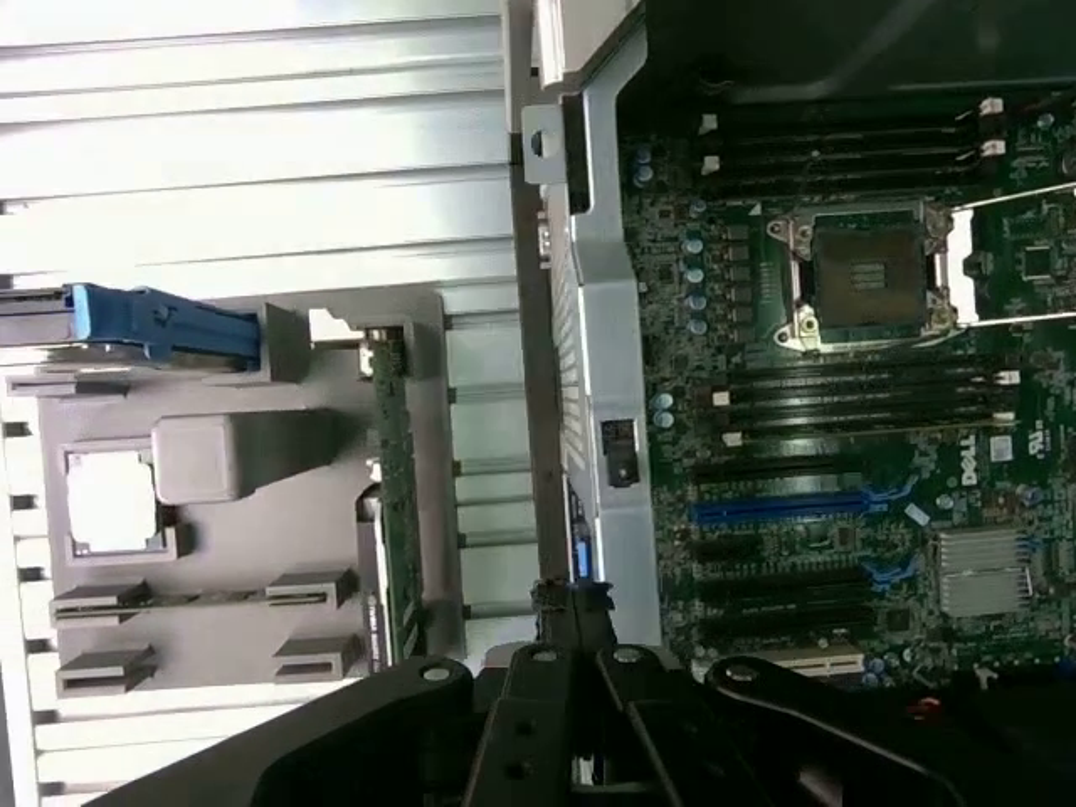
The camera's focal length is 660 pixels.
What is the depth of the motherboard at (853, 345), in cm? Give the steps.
Real size ≈ 30.0 cm
Edges: (847, 104), (863, 685)
Apparent size = √((863 - 847)² + (685 - 104)²) = 581 px
Distance = focal length × real size / apparent size = 660 × 30.0 / 581 = 34.1 cm
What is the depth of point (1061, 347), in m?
0.343
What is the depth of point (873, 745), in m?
0.084
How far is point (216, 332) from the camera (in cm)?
27.1
